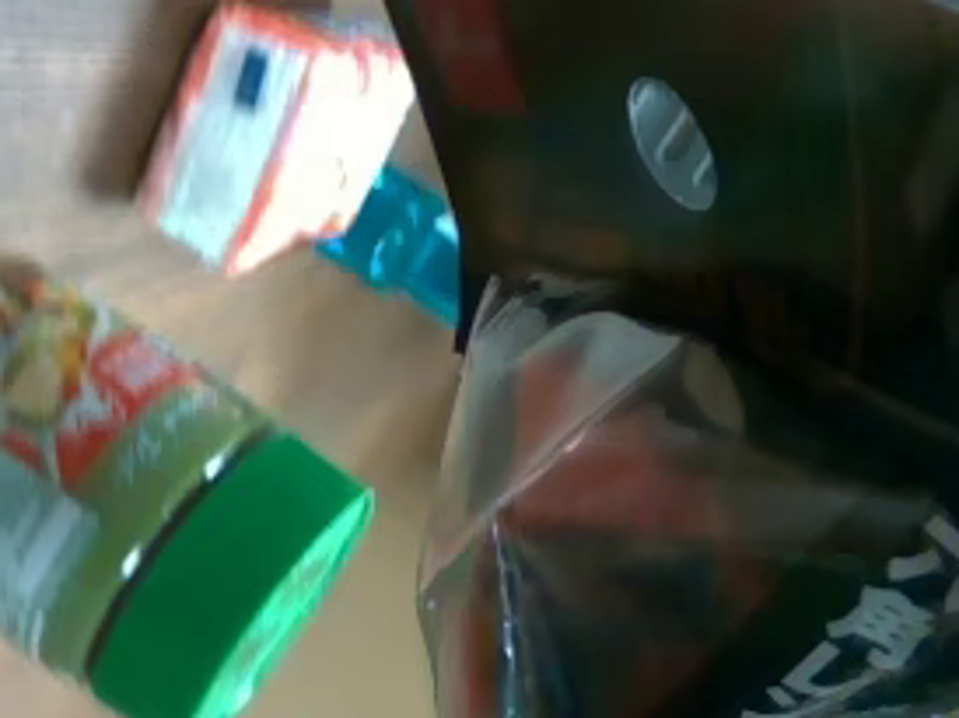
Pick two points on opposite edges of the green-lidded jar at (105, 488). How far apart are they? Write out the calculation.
True span ≈ 6.0 cm
Edge pixels: (4, 630), (193, 365)
Span in the image = √((193 − 4)² + (630 − 365)²) = 325 px
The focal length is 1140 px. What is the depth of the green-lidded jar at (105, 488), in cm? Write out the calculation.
Distance = focal length × true span ÷ span in the image = 1140 × 6.0 ÷ 325 = 21.0 cm
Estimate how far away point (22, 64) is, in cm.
19.2
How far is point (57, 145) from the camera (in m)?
0.217
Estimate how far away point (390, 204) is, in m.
0.351
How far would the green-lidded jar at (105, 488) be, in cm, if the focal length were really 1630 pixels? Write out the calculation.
Distance = focal length × true span ÷ span in the image = 1630 × 6.0 ÷ 325 = 30.1 cm
